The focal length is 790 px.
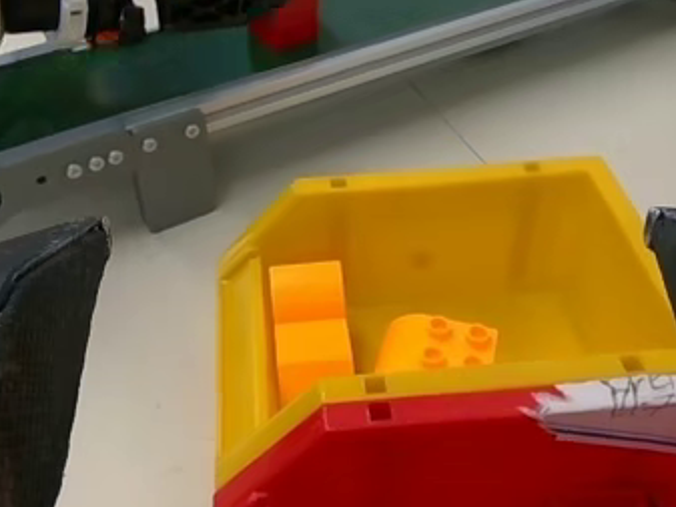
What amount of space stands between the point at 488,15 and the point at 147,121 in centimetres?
23.0

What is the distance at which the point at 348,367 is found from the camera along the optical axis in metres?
0.320

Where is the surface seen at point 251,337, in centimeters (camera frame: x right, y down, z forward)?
(-3.5, 3.3, 32.0)

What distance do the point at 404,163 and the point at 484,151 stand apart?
53 millimetres

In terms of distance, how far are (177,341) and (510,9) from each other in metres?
0.294

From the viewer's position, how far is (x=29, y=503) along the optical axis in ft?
0.247

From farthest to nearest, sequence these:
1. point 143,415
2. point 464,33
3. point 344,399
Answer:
point 464,33, point 143,415, point 344,399

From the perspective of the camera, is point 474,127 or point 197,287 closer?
point 197,287

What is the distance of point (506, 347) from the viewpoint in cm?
37.5

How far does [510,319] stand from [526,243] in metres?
0.038

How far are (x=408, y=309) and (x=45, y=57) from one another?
0.814 ft

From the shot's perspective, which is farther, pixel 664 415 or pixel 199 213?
pixel 199 213

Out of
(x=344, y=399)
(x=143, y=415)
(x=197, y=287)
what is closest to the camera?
(x=344, y=399)

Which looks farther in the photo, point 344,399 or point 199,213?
point 199,213

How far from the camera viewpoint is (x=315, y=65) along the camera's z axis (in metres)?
0.433

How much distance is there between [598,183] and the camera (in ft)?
1.137

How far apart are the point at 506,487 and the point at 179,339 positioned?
171mm

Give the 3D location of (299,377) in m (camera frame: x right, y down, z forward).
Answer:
(-0.015, 0.048, 0.316)

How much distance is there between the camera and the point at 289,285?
338 mm

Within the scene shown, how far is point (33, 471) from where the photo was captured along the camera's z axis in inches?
3.01

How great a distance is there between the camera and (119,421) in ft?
1.126

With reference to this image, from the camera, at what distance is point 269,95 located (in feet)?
1.381

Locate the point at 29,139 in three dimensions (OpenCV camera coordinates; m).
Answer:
(-0.151, -0.056, 0.374)
